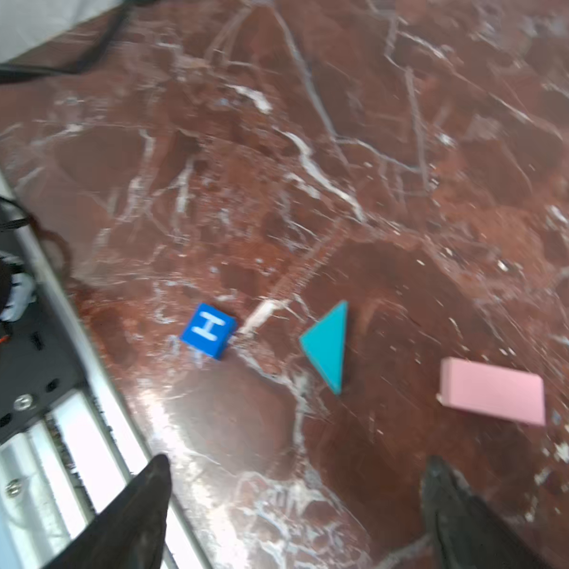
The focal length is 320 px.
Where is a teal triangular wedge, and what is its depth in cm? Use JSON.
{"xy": [326, 345], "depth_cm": 21.2}
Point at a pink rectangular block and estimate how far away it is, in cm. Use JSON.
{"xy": [492, 390], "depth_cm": 21.6}
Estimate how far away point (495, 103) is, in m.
0.31
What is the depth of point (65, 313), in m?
0.26
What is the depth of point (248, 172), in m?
0.29
